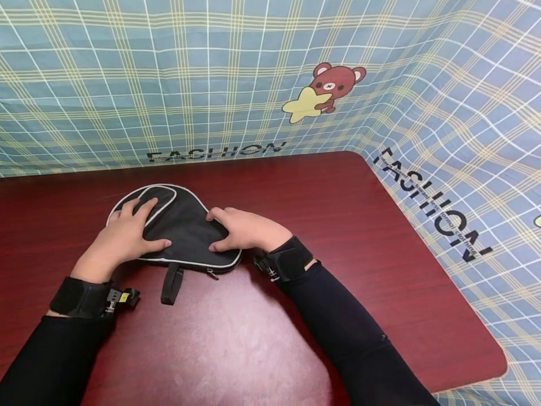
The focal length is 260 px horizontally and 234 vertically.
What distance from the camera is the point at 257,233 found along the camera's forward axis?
43.3 cm

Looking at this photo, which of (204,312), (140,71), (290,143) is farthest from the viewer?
(290,143)

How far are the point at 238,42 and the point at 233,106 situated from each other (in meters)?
0.121

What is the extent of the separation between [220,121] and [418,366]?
57.5 centimetres

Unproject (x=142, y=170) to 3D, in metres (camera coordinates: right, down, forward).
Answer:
(-0.349, -0.097, 0.685)

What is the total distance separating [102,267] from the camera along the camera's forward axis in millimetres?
353

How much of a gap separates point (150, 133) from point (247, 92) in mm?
204

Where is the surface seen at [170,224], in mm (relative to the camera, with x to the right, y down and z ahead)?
(-197, 48, 502)

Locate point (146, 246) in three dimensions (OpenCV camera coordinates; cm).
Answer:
(-21.1, 8.2, 43.0)

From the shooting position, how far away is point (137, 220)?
1.424 ft

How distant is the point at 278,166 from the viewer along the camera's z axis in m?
0.743

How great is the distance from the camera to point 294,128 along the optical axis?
1.980ft

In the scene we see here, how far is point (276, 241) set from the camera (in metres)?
0.426

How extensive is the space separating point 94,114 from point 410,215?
0.718 m

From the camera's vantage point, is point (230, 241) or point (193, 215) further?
point (193, 215)

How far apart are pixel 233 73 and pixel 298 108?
0.169m

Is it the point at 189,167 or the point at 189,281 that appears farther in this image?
the point at 189,167

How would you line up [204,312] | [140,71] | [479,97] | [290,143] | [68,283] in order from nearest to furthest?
[68,283] → [140,71] → [204,312] → [479,97] → [290,143]

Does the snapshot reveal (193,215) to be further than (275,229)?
Yes

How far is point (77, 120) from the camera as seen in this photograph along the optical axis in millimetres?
411

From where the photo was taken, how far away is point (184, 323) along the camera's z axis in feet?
1.405

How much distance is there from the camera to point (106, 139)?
47.1 centimetres

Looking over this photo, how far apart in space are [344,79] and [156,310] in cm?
56.8
